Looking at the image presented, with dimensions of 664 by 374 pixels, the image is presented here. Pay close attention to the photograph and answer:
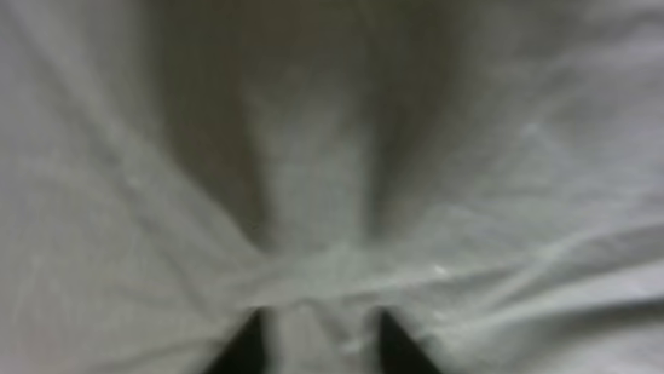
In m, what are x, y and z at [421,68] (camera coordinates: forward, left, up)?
(0.092, -0.021, 0.028)

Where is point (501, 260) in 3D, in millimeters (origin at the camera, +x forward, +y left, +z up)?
(122, -52, -23)

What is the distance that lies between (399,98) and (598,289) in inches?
3.89

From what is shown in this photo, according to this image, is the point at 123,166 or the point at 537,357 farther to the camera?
the point at 537,357

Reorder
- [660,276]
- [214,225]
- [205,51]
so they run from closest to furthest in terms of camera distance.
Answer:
1. [205,51]
2. [214,225]
3. [660,276]

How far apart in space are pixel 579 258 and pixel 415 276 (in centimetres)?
5.3

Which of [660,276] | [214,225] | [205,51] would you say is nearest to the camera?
[205,51]

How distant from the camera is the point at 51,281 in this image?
0.11 m

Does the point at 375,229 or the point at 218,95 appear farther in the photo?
the point at 375,229

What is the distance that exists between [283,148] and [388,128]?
0.088 ft

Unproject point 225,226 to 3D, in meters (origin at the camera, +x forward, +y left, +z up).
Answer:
(0.108, 0.030, -0.011)

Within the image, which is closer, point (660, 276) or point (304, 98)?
point (304, 98)

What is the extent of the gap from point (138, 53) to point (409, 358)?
8.3 cm

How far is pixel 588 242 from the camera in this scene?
122mm

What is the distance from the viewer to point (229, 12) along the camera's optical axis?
0.08 meters

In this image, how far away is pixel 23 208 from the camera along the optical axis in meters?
0.10

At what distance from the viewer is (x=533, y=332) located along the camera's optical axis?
14.0 centimetres

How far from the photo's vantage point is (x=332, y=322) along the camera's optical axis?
0.13 metres

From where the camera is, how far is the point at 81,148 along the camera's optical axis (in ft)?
0.31

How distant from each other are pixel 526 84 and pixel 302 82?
0.05 metres

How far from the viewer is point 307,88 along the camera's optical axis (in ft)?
0.30

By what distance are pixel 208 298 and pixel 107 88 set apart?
6.7 cm

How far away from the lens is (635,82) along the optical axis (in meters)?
0.10
